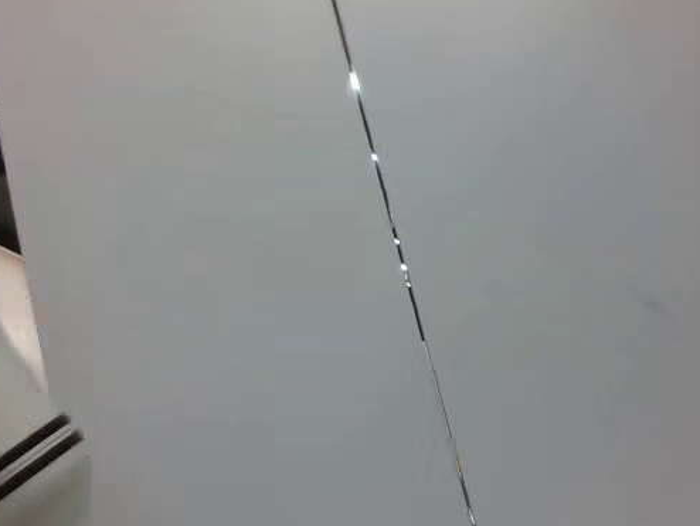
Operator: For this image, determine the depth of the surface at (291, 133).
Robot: 36.8 in.
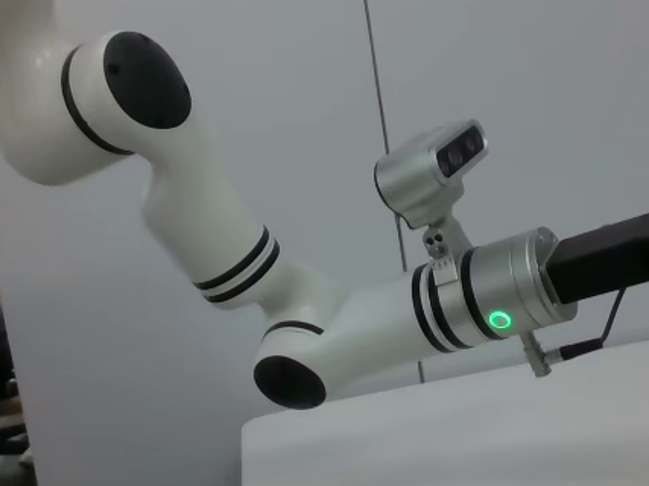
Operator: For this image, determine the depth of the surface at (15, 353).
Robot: 36.5 in.
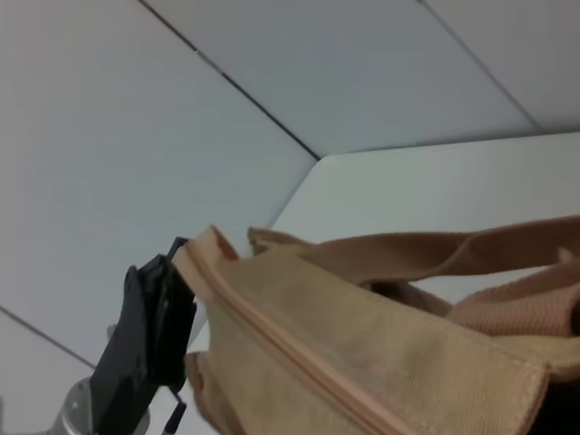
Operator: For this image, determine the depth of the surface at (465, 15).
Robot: 22.7 in.
